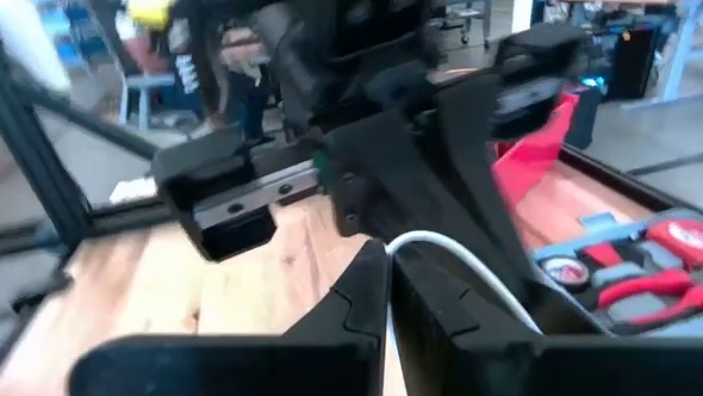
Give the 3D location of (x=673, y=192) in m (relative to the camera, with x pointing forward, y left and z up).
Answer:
(1.811, -1.522, 0.025)

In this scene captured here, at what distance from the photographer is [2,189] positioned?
2.602 metres

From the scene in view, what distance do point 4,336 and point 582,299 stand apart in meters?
0.566

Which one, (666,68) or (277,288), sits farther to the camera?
(666,68)

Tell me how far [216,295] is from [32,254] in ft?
1.032

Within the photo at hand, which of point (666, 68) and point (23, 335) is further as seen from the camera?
point (666, 68)

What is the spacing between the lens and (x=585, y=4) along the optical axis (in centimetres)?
303.7

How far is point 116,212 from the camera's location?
1.874ft

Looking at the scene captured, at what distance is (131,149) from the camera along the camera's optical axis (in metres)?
0.511

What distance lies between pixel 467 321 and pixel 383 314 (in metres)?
0.014

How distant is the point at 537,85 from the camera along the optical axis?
0.579 ft

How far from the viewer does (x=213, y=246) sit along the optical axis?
0.515ft

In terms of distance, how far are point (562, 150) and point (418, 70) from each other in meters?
0.535

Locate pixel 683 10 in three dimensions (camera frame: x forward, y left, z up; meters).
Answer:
(2.495, -2.167, 1.225)

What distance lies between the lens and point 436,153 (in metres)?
0.133

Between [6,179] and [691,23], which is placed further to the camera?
[6,179]

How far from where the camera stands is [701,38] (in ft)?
10.311

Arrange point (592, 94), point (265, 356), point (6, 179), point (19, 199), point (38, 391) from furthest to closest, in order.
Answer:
point (6, 179) > point (19, 199) > point (592, 94) > point (38, 391) > point (265, 356)

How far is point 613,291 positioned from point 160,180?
362mm

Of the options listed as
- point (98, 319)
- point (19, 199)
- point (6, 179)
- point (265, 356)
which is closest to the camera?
point (265, 356)

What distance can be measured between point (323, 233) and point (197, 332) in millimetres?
186

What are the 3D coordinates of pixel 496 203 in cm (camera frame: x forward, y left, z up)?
(12.4, -4.6, -0.2)

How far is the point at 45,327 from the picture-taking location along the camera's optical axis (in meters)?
0.405
